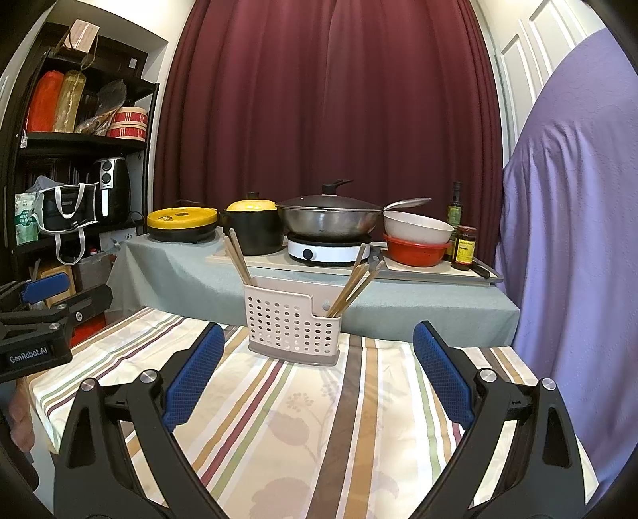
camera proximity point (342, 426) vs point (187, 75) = point (342, 426)
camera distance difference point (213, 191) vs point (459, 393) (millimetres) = 1080
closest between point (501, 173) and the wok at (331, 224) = wok at (331, 224)
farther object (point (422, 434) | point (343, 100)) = point (343, 100)
